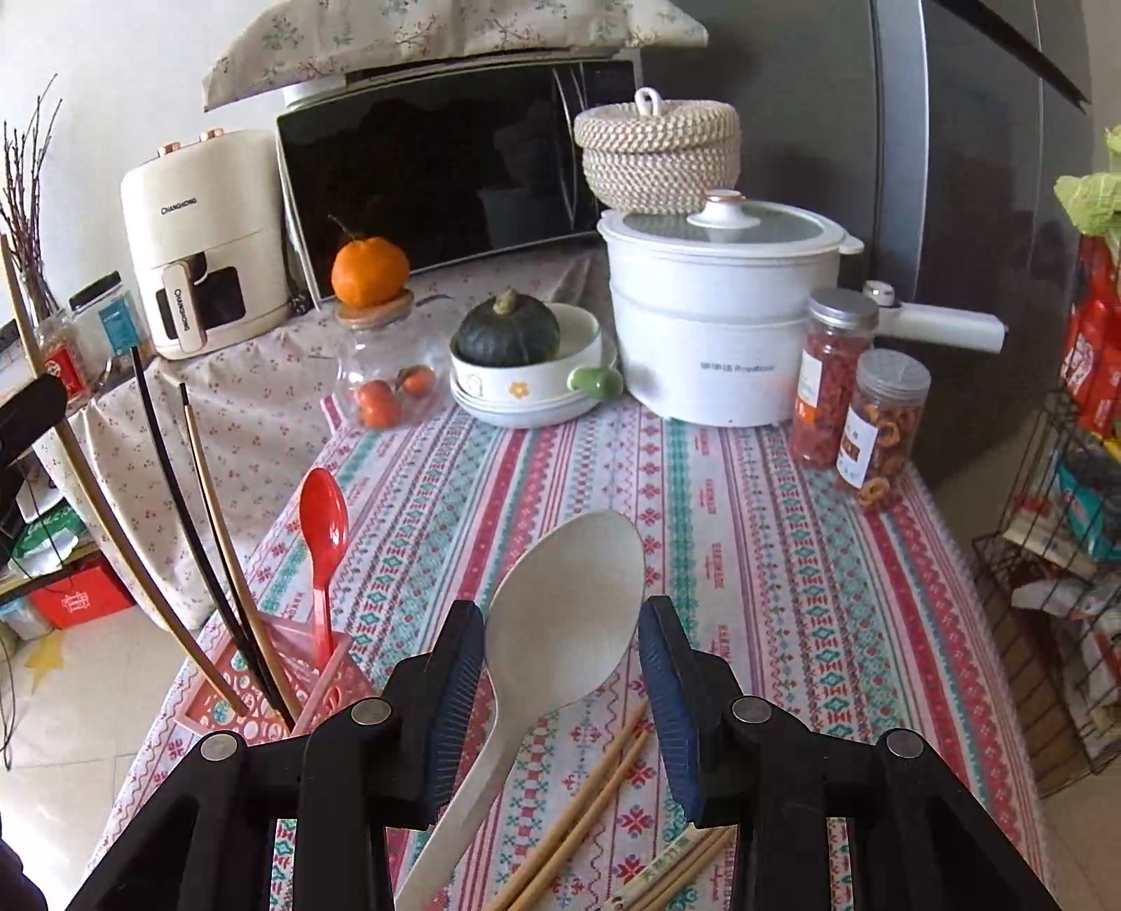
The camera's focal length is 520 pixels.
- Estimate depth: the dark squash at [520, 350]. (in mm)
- It's 474 mm away.
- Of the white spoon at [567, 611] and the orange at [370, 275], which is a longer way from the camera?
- I think the orange.
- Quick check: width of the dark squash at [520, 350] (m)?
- Roughly 0.100 m.
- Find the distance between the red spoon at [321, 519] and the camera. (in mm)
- Roughly 213 mm.
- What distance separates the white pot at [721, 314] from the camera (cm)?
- 39.3 cm.
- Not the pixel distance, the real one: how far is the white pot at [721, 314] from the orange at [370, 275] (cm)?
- 33.4 cm
